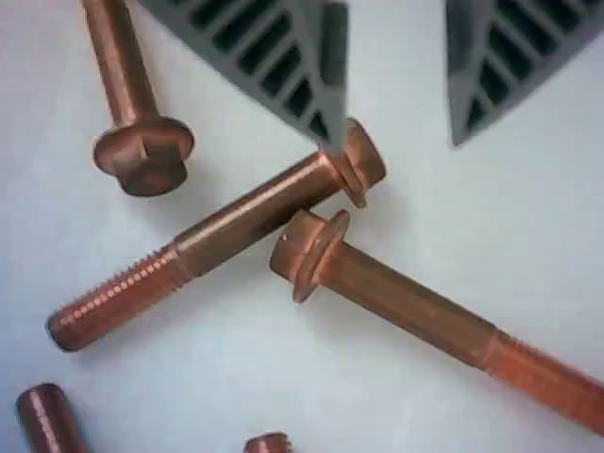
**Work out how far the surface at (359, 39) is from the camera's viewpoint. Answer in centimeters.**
Somewhere near 16.1 cm.

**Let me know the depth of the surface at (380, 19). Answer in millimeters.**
Approximately 159 mm.

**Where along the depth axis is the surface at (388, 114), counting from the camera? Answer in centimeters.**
It's roughly 16.9 cm from the lens.

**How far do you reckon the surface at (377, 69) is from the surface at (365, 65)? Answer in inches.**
0.2 in

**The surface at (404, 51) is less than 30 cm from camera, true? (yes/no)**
Yes.

